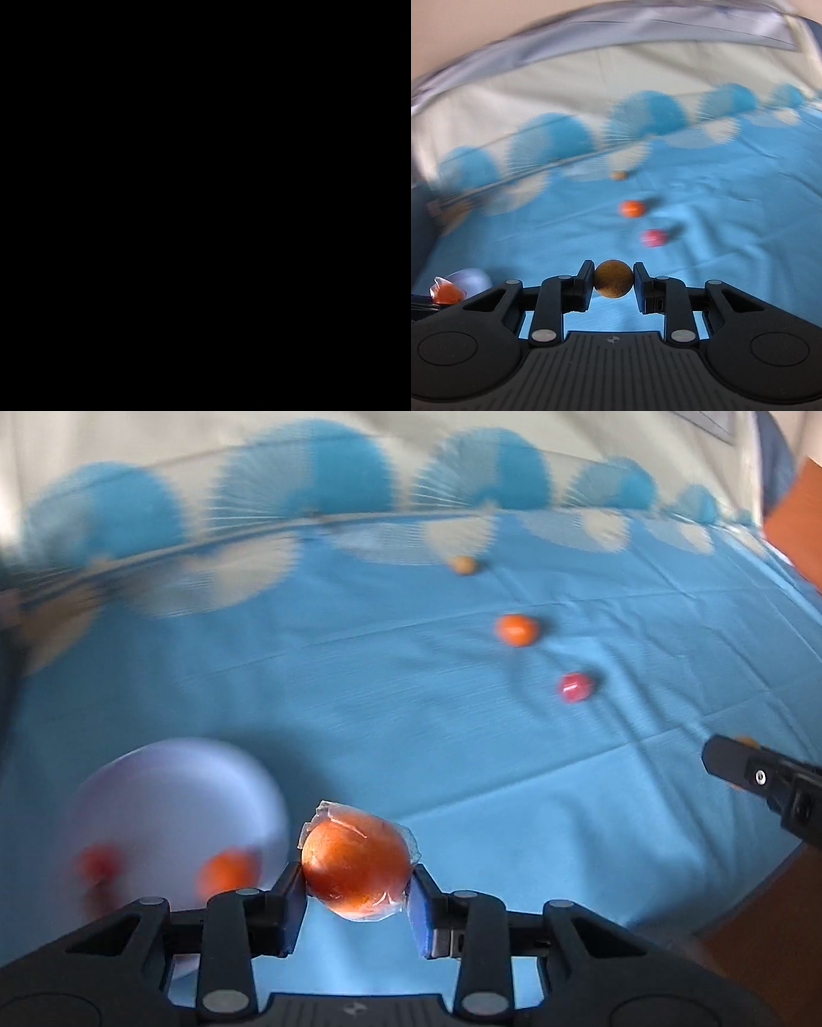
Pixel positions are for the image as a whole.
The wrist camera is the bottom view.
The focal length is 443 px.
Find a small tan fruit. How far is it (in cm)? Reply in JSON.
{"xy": [463, 564], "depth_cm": 50.7}
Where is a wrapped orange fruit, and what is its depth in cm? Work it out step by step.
Position in the image: (354, 873)
Edges: (337, 914), (370, 814)
Size in pixels = √((370 - 337)² + (914 - 814)²) = 105 px
Physical size ≈ 3.4 cm
Depth = focal length × physical size / size in pixels = 443 × 3.4 / 105 = 14.3 cm
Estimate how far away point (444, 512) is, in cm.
59.3
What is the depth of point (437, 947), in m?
0.100
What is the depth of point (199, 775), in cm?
35.2
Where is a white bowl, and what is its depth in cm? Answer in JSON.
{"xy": [163, 798], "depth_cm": 34.6}
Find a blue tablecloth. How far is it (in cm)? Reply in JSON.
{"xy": [371, 704], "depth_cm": 40.7}
